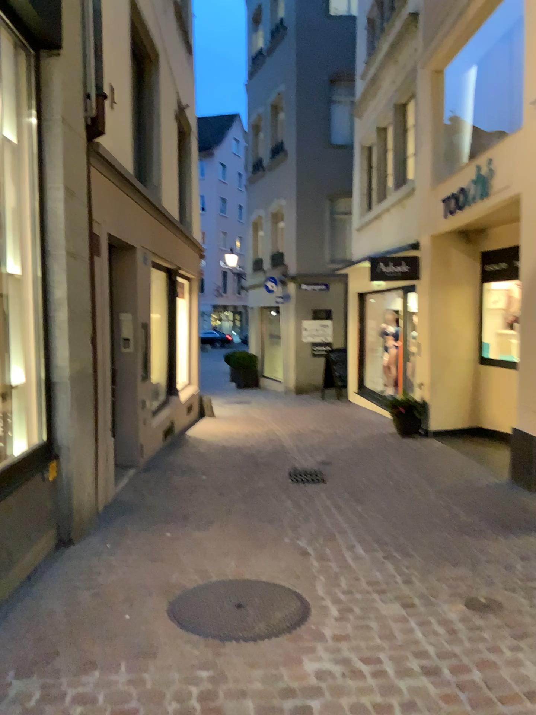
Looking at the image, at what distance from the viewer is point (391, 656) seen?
2572mm

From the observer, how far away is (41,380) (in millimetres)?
3891

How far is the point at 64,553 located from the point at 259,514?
1588 millimetres

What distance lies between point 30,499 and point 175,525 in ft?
4.59

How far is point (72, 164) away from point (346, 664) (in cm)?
328

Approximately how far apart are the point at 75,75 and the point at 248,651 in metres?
3.47

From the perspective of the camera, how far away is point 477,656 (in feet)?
8.35

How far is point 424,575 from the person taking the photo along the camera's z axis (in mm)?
3535

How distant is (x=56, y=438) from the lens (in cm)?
383

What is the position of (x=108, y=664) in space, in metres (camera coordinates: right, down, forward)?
(-0.67, 1.33, 2.50)

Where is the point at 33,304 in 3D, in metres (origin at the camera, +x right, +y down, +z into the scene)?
(-1.51, -0.29, 3.84)

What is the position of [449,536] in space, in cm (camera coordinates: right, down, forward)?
(131, 134, 425)

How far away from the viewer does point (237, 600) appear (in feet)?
10.1

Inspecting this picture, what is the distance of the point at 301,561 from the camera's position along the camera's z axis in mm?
3783

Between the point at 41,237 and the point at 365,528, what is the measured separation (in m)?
3.07

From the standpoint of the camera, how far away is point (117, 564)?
370 centimetres

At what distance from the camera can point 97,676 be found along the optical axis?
7.90ft
